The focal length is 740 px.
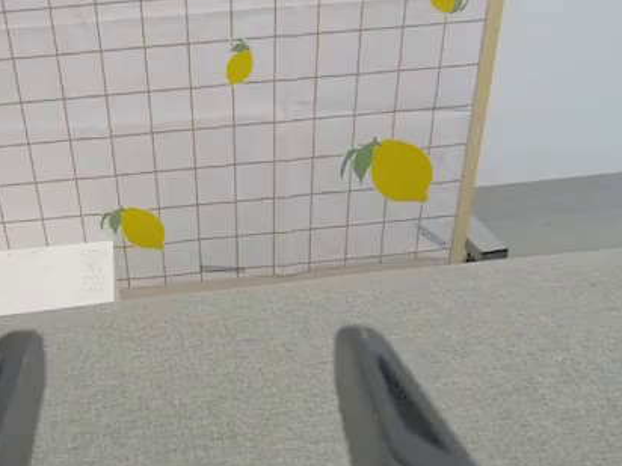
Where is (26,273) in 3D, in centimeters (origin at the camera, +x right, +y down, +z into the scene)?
(-34.8, 4.6, 86.3)

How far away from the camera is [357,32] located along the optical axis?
2.928 ft

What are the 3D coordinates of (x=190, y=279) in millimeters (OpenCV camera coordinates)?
(-162, 60, 983)

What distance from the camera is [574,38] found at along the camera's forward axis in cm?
118.4

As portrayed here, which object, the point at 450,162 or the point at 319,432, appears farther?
the point at 450,162

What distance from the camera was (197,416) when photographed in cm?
33.6

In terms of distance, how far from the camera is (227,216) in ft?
3.158

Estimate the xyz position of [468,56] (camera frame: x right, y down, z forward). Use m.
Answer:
(0.178, -0.207, 0.942)

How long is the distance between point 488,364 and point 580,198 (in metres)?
1.009

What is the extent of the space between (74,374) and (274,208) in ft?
2.037

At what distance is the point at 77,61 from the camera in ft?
2.692

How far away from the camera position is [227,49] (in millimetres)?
860

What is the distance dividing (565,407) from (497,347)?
51 mm

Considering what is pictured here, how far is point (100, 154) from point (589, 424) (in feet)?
2.222

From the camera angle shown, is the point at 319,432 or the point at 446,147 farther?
the point at 446,147

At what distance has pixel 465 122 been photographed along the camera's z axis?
0.984 meters

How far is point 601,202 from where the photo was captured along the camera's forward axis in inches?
52.70

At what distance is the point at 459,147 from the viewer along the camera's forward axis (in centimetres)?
99.9

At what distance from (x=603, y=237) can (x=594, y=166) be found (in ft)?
0.433

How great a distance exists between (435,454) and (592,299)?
38.5 cm
